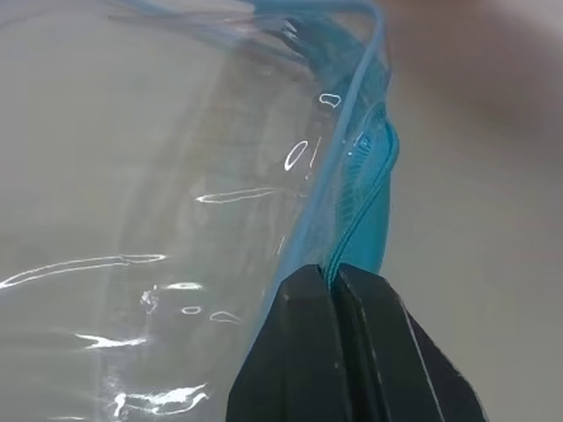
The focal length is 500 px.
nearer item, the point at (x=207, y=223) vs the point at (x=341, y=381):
The point at (x=341, y=381)
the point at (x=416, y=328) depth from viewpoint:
7.0 centimetres
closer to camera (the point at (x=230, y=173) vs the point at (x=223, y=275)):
The point at (x=223, y=275)
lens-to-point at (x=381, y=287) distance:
7.8 centimetres
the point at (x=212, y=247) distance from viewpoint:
14.7 centimetres
